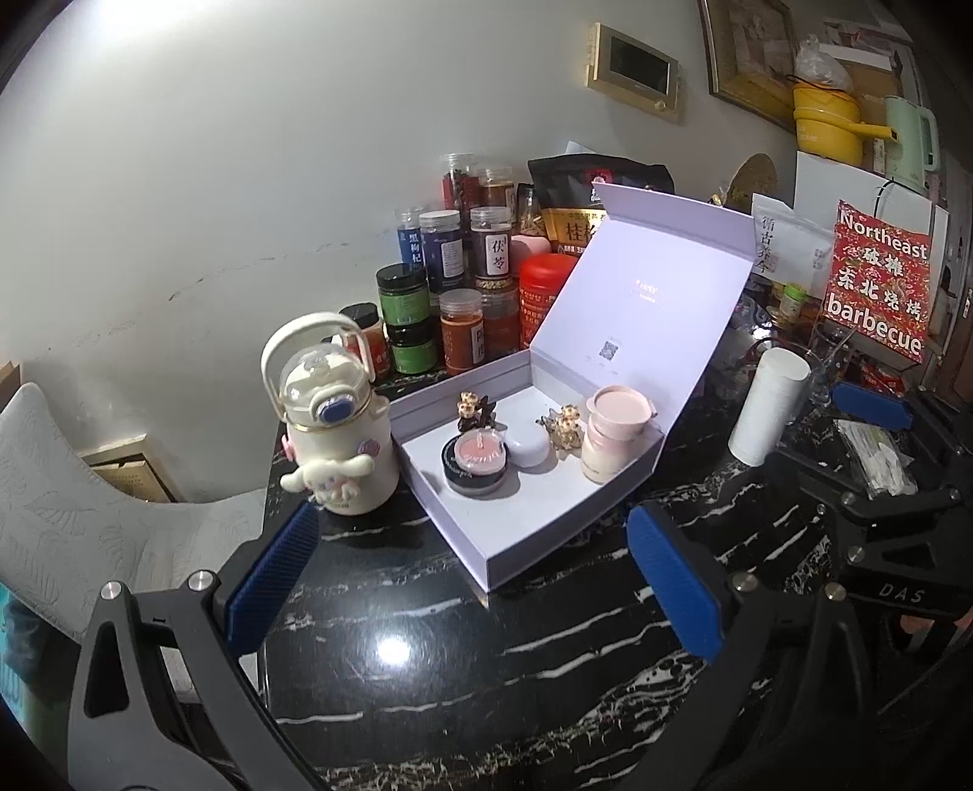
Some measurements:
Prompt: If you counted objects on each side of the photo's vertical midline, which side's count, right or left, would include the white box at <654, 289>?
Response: right

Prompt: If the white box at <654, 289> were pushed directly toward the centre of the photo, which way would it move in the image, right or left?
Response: left

